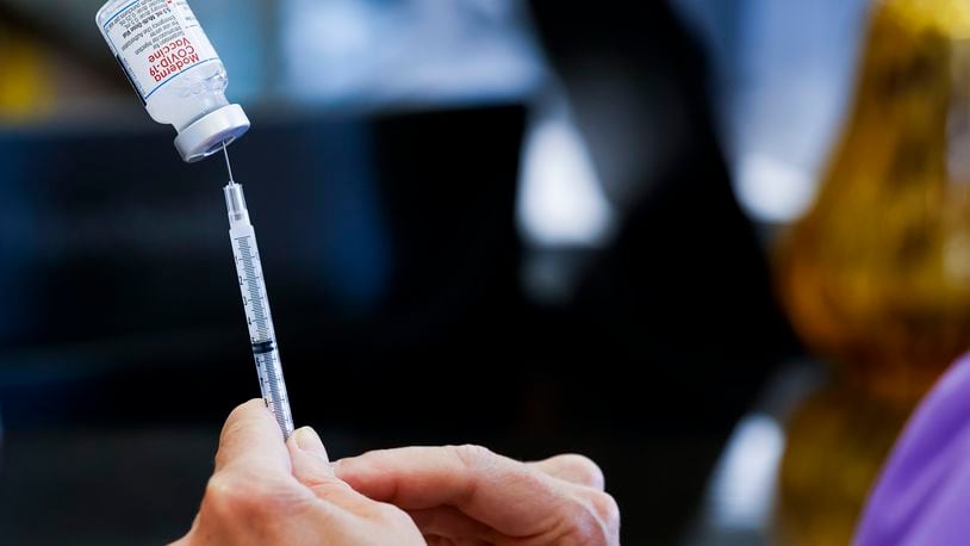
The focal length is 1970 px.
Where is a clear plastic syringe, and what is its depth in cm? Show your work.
Position in the image: (256, 306)
Edges: (223, 149), (285, 438)
Size in the image = √((285 − 223)² + (438 − 149)²) = 296 px
Physical size ≈ 8.0 cm
Depth = focal length × physical size ÷ size in the image = 1970 × 8.0 ÷ 296 = 53.2 cm
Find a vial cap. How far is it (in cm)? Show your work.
Position in the image: (211, 132)
Edges: (179, 153), (244, 113)
Size in the image = √((244 − 179)² + (153 − 113)²) = 76 px
Physical size ≈ 2.0 cm
Depth = focal length × physical size ÷ size in the image = 1970 × 2.0 ÷ 76 = 51.8 cm
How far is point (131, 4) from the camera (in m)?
0.49
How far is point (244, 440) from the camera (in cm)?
48.3
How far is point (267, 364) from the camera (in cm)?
53.5
